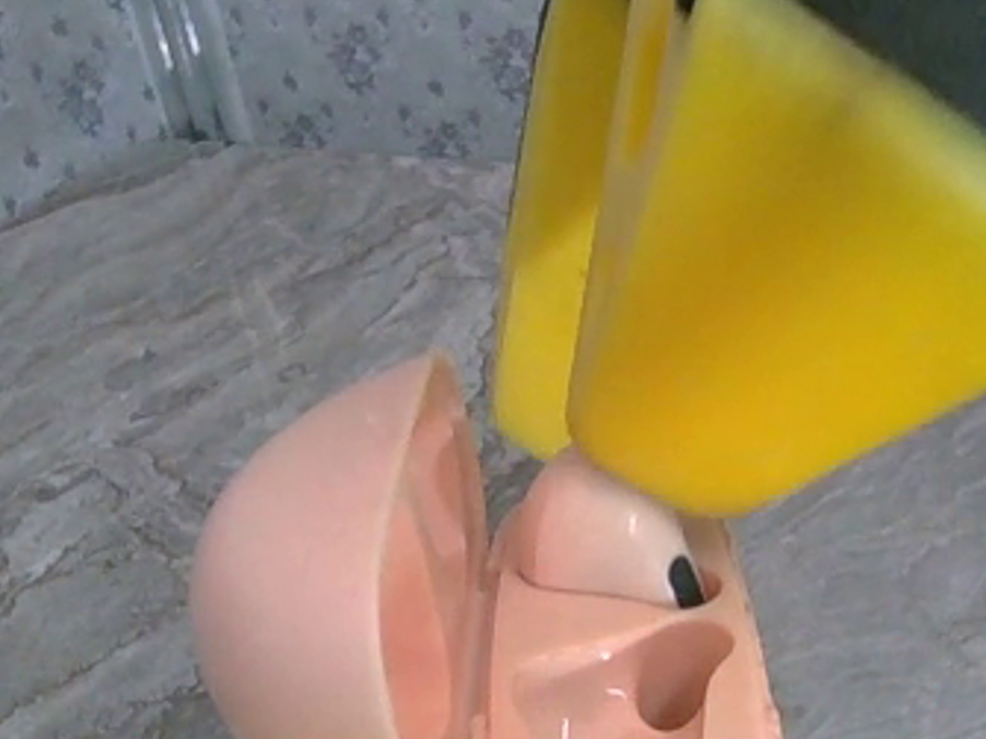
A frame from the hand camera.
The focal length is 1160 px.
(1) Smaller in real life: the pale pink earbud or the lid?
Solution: pale pink earbud
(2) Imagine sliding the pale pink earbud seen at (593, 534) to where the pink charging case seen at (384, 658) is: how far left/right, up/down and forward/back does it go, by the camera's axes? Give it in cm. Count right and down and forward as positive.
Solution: (-1.1, 0.4, -2.4)
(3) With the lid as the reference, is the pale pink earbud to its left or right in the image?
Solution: right
